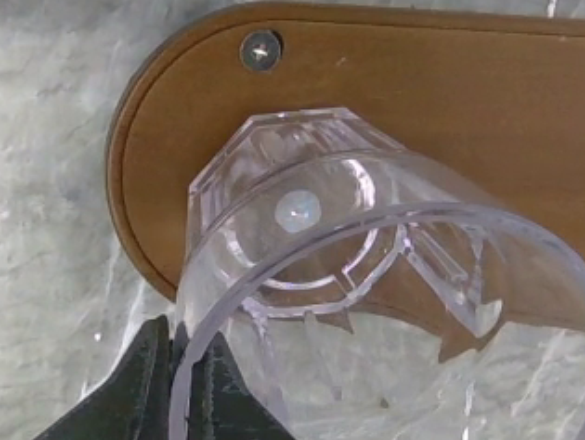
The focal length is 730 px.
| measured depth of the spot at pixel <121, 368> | 0.11 meters. |
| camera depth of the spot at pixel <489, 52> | 0.23 meters. |
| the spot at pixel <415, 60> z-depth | 0.22 meters. |
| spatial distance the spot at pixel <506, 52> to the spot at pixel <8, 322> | 0.18 meters. |
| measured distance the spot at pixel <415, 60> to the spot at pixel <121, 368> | 0.15 meters. |
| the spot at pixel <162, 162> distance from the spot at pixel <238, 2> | 0.06 meters. |
